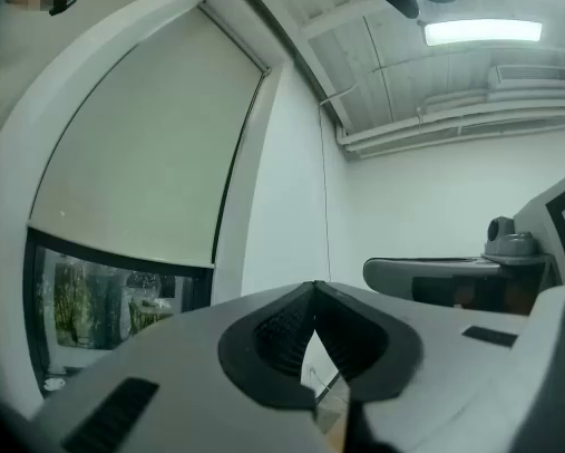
From where the picture was taken, the point at (320,104) is about 1.4m away.
The distance separating the point at (320,104) and the point at (407,237) is roughly 1.7m.
The distance between the lens and the point at (416,96) is 1.2m.
